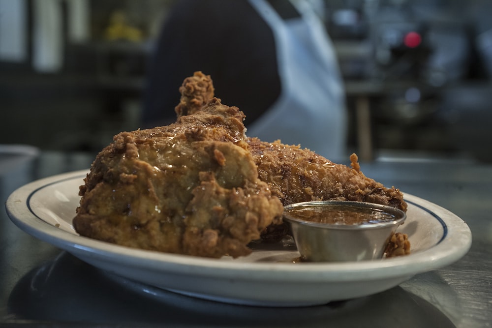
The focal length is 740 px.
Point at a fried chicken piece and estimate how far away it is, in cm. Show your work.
Position in the image: (298, 164)
Endpoints: (182, 99), (404, 209)
Size in pixels = √((404 − 182)² + (209 − 99)²) = 248 px
Physical size ≈ 16.4 cm
Depth = focal length × physical size ÷ size in pixels = 740 × 16.4 ÷ 248 = 48.9 cm
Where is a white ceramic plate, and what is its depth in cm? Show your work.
Position in the image: (251, 270)
Endpoints: (10, 215), (461, 256)
Size in pixels = √((461 − 10)² + (256 − 215)²) = 453 px
Physical size ≈ 22.3 cm
Depth = focal length × physical size ÷ size in pixels = 740 × 22.3 ÷ 453 = 36.4 cm
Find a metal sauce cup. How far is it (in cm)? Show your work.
Position in the image: (339, 231)
Endpoints: (291, 229), (395, 229)
Size in pixels = 395 − 291 = 104 px
Physical size ≈ 5.8 cm
Depth = focal length × physical size ÷ size in pixels = 740 × 5.8 ÷ 104 = 41.3 cm
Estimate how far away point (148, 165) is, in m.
0.409
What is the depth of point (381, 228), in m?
0.402
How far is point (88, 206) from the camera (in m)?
0.409
